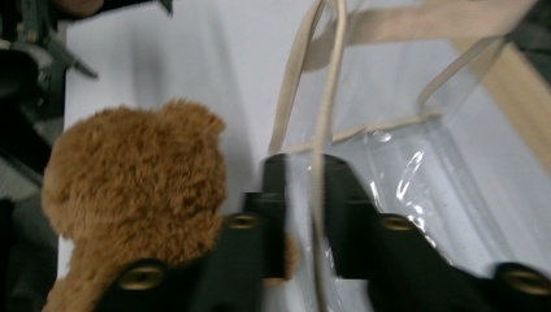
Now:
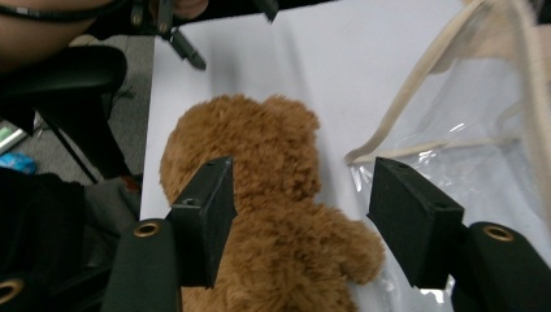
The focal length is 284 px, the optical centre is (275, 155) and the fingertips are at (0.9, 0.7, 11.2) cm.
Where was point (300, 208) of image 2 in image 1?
[189, 227]
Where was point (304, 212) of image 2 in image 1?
[194, 230]
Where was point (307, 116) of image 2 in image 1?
[205, 121]
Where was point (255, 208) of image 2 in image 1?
[131, 236]
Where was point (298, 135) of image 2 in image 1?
[188, 146]
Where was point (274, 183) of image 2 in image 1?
[158, 205]
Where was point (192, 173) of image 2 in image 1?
[66, 205]
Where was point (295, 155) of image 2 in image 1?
[183, 169]
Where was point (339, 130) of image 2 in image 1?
[264, 122]
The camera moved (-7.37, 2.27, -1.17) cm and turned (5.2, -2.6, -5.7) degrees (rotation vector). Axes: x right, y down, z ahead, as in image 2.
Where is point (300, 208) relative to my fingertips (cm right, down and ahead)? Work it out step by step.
Same point in image 1: (189, 227)
Lens distortion: small
Corrected for the turn = (189, 227) rotated by (-5.2, 2.6, 5.7) degrees = (193, 245)
Shift in x = 193 - 300 = -107 px
Pixels from centre = 193 - 275 = -82 px
Depth = (focal length * move right - pixels from centre * move ahead) / shift = (284 * (-7.37) - (-82) * (-1.17)) / (-107) = (-2093.08 - 95.94) / (-107) = -2189.02 / (-107) = 20.5 cm
Right of the camera = (x - centre x) * depth / focal length = (300 - 275) * 20.5 / 284 = 1.8 cm
Down from the camera = (y - centre y) * depth / focal length = (208 - 155) * 20.5 / 284 = 3.8 cm
Offset = (right, down, depth) - fingertips = (1.8, 3.8, 20.5) - (0.9, 0.7, 11.2) = (0.9, 3.1, 9.3) cm
If I closed now, would that point be between the fingertips? no
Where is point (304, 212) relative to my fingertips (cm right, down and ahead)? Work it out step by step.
Same point in image 1: (194, 230)
Lens distortion: small
Corrected for the turn = (194, 230) rotated by (-5.2, 2.6, 5.7) degrees = (197, 249)
Shift in x = 197 - 304 = -107 px
Pixels from centre = 197 - 275 = -78 px
Depth = (focal length * move right - pixels from centre * move ahead) / shift = (284 * (-7.37) - (-78) * (-1.17)) / (-107) = (-2093.08 - 91.26) / (-107) = -2184.34 / (-107) = 20.4 cm
Right of the camera = (x - centre x) * depth / focal length = (304 - 275) * 20.4 / 284 = 2.1 cm
Down from the camera = (y - centre y) * depth / focal length = (212 - 155) * 20.4 / 284 = 4.1 cm
Offset = (right, down, depth) - fingertips = (2.1, 4.1, 20.4) - (0.9, 0.7, 11.2) = (1.2, 3.4, 9.2) cm
If I closed now, would that point be between the fingertips? no
